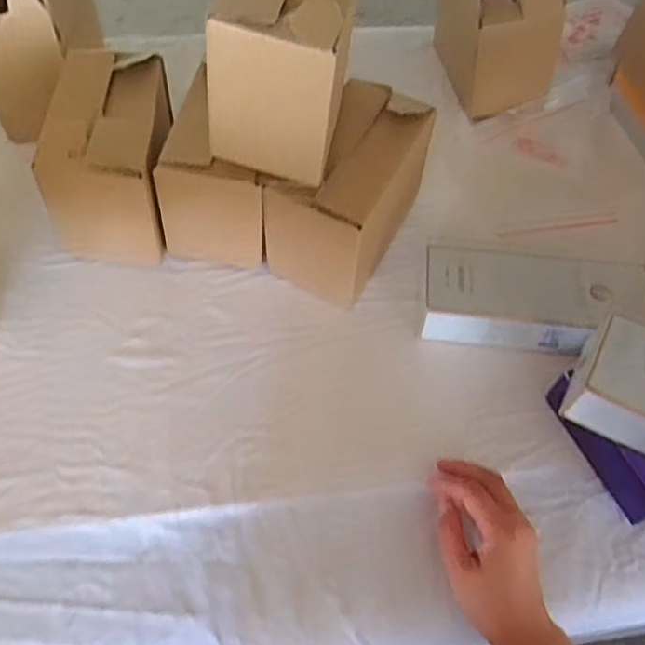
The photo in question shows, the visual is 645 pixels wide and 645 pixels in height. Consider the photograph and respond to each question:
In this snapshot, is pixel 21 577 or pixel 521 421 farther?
pixel 521 421

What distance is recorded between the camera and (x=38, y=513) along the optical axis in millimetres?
480

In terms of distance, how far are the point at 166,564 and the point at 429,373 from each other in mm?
278

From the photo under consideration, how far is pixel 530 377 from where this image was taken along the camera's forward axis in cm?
56.9

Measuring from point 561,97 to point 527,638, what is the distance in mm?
655

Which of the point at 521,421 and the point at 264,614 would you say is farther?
the point at 521,421

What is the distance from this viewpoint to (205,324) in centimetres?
58.6

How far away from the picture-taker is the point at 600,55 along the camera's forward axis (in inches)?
33.94

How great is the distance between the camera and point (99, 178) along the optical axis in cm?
53.8

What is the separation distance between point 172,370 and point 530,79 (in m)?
0.524

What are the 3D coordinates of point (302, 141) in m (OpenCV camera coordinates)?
(-0.016, -0.138, 0.475)

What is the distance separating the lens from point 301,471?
1.678 ft

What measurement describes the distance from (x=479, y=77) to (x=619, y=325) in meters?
0.388

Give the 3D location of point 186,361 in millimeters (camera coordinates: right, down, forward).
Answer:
(-125, 36, 561)

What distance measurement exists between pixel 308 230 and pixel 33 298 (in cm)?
28.0

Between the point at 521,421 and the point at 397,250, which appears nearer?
the point at 521,421

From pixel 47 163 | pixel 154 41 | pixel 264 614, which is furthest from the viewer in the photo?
pixel 154 41

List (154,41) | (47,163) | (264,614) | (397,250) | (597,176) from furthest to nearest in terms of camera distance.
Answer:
(154,41)
(597,176)
(397,250)
(47,163)
(264,614)

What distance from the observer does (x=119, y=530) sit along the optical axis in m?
0.477

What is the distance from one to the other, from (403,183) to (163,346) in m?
0.275

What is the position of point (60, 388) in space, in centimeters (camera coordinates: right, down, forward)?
(-23.3, 5.9, 53.7)

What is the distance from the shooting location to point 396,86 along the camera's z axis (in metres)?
0.794

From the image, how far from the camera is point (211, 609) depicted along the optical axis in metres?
0.449
